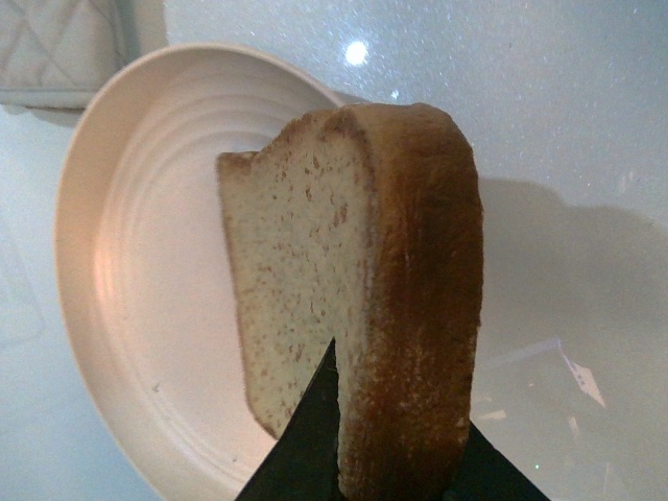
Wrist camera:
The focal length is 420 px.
distance camera the spot at [457, 366]
Report lengths in centimetres. -> 6.1 cm.
Tell me the distance from the viewpoint to the spot at [44, 303]. Report lengths in centimetres. -> 31.4 cm.
Is the spot at [134, 400] at less than 50 cm from the camera? Return a boolean. -> True
farther from camera: the spot at [606, 383] or the spot at [173, 471]? -> The spot at [173, 471].
Compare the spot at [426, 442] with the spot at [556, 466]: which one is closer to the camera? -> The spot at [426, 442].
Straight-line distance, the spot at [426, 442] to the spot at [173, 471] (centimetres)? -> 21.6 cm.
